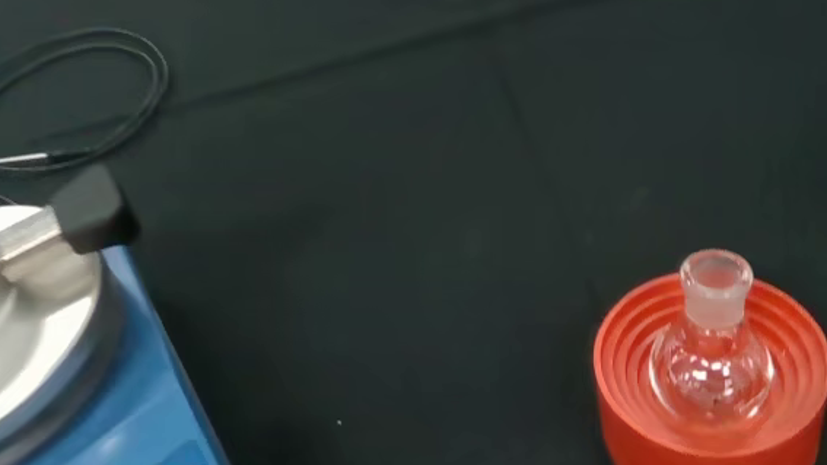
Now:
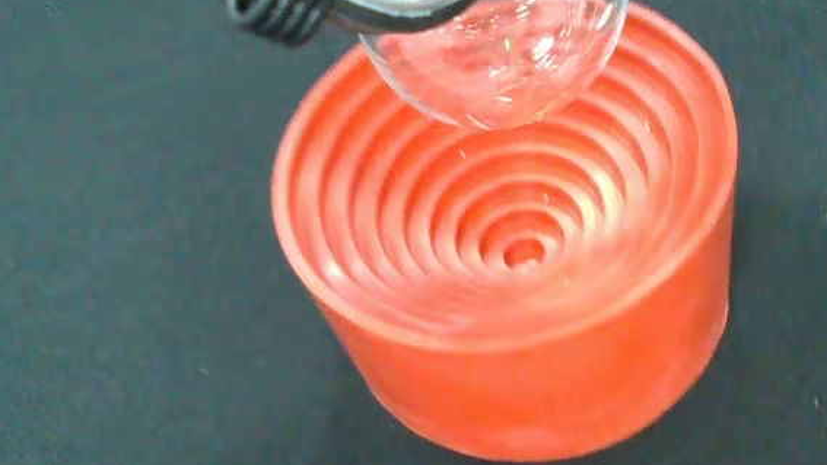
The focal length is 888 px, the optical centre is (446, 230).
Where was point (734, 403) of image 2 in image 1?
out of view
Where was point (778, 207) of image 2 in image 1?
out of view
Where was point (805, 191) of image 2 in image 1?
out of view
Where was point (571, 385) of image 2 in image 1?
out of view
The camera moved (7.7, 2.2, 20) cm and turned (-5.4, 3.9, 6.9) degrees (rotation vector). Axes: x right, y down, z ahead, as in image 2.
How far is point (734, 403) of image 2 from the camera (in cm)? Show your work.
Match in image 1: out of view, so can't triangulate
Depth ≈ 19.3 cm
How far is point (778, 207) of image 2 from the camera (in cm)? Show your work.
Match in image 1: out of view, so can't triangulate
Depth ≈ 21.8 cm
